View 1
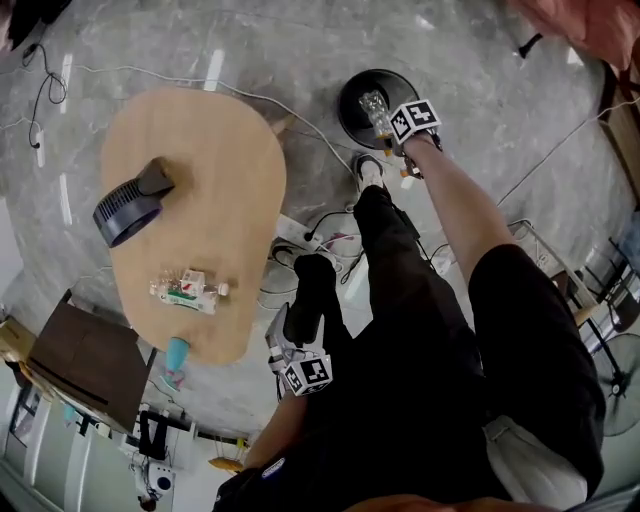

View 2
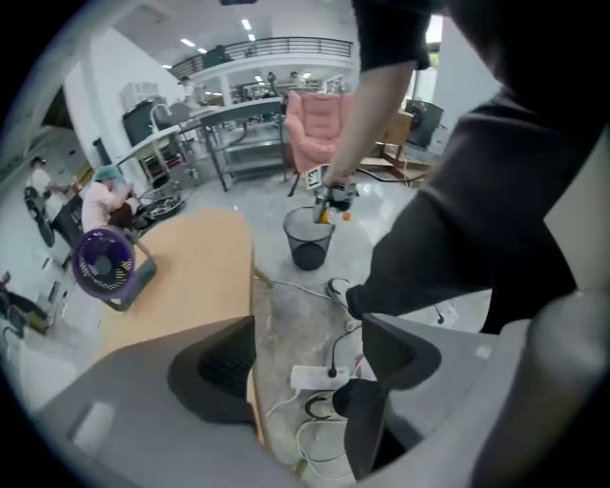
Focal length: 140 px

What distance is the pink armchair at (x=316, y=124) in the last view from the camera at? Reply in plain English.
The distance between the lens and the pink armchair at (x=316, y=124) in the last view is 109.3 centimeters.

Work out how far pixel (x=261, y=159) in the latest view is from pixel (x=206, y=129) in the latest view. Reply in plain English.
distance from pixel (x=261, y=159) in the latest view to pixel (x=206, y=129) in the latest view is roughly 65.1 centimeters

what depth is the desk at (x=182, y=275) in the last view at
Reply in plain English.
The scene depth at the desk at (x=182, y=275) in the last view is 25.0 centimeters.

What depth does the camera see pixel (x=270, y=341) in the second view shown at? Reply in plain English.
Pixel (x=270, y=341) in the second view shown sits 55.5 centimeters from the camera.

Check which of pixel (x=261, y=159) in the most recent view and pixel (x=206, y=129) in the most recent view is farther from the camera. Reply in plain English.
Checking pixel (x=261, y=159) in the most recent view against pixel (x=206, y=129) in the most recent view, the farther from the camera turns out to be pixel (x=261, y=159) in the most recent view.

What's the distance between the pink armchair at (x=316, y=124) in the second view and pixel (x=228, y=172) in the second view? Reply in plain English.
The distance from the pink armchair at (x=316, y=124) in the second view to pixel (x=228, y=172) in the second view is 98.3 centimeters.

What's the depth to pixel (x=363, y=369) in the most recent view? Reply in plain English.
Pixel (x=363, y=369) in the most recent view sits 47.3 centimeters from the camera.

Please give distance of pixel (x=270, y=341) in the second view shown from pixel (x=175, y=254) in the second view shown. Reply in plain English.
Taking depth into account, pixel (x=270, y=341) in the second view shown and pixel (x=175, y=254) in the second view shown are 51.0 centimeters apart.

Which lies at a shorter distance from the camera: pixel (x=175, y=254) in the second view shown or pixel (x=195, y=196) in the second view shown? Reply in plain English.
From the camera's viewpoint, the closer of pixel (x=175, y=254) in the second view shown and pixel (x=195, y=196) in the second view shown is pixel (x=175, y=254) in the second view shown.

